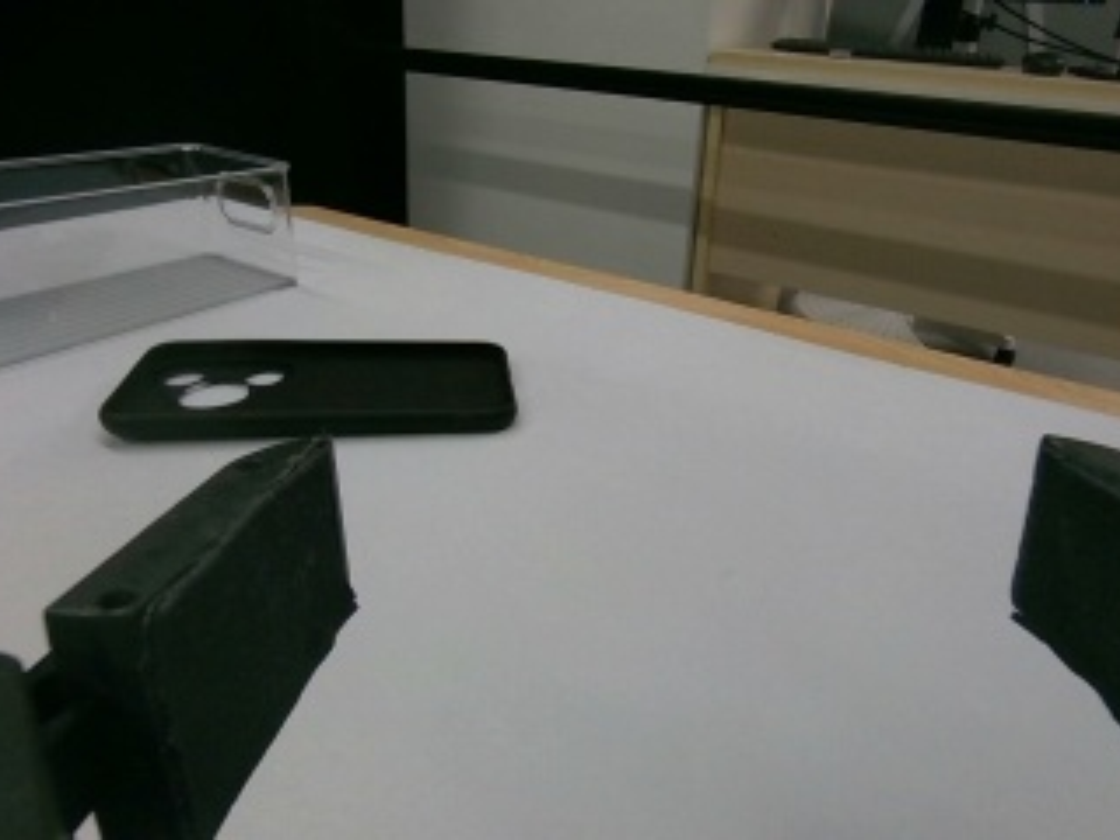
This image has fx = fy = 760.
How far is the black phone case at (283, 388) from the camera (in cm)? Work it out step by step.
True span ≈ 17.0 cm
Opposite edges: (113, 393), (508, 382)
Span in the image = sqrt((508 - 113)^2 + (393 - 382)^2) = 395 px
Distance from the camera = focal length * true span / span in the image = 760 * 17.0 / 395 = 32.7 cm
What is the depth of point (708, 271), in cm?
160.2
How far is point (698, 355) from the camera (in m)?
0.414
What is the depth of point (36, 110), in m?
1.125
